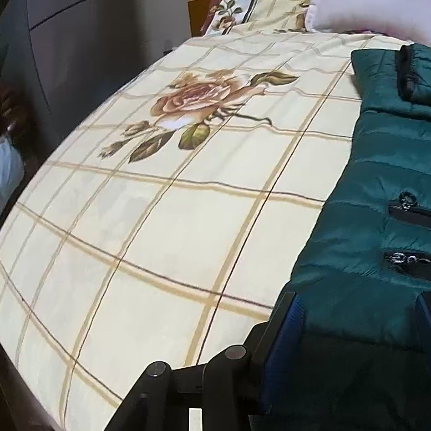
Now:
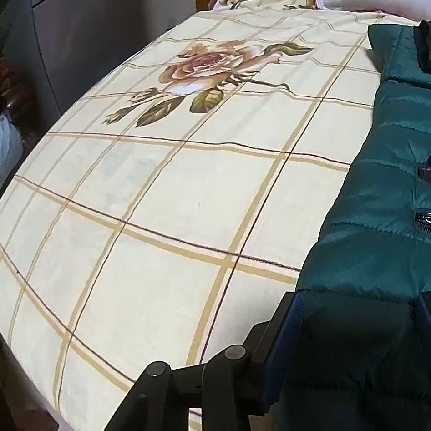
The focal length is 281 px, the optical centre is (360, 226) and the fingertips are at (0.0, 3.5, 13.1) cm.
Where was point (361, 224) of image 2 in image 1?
[328, 266]
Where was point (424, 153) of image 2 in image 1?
[396, 189]
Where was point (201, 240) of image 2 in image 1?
[188, 280]
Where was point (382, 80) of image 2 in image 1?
[361, 111]
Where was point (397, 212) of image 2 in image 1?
[364, 253]
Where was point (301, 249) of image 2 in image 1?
[275, 289]
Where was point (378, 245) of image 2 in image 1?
[344, 287]
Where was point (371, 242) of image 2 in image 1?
[337, 284]
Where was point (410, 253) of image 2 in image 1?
[374, 294]
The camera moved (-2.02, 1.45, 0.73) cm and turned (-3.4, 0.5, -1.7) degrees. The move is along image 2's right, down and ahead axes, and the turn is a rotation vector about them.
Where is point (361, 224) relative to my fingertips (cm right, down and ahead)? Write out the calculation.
In image 1: (328, 266)
Lens distortion: small
Without the rotation = (328, 266) rotated by (3.4, -0.5, 1.7) degrees = (325, 248)
Disparity in x = 325 - 361 = -36 px
Pixels from centre = 325 - 360 = -35 px
Depth = (focal length × move right - pixels from centre × move ahead) / disparity = (281 × (-2.02) - (-35) × 0.73) / (-36) = (-567.62 - (-25.55)) / (-36) = -542.07 / (-36) = 15.1 cm
Right of the camera = (x - centre x) × depth / focal length = (361 - 360) × 15.1 / 281 = 0.1 cm
Down from the camera = (y - centre y) × depth / focal length = (224 - 226) × 15.1 / 281 = -0.1 cm
From the fingertips = (right, down, depth) - fingertips = (0.1, -0.1, 15.1) - (0.0, 3.5, 13.1) = (0.1, -3.6, 2.0) cm
Between the fingers? no
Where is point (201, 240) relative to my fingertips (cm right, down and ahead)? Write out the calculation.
In image 1: (188, 280)
Lens distortion: too large to triangulate
Depth ≈ 16.0 cm
Right of the camera ≈ -10.2 cm
Down from the camera ≈ 0.9 cm
From the fingertips = (right, down, depth) - fingertips = (-10.2, 0.9, 16.0) - (0.0, 3.5, 13.1) = (-10.2, -2.6, 2.9) cm
Between the fingers? no
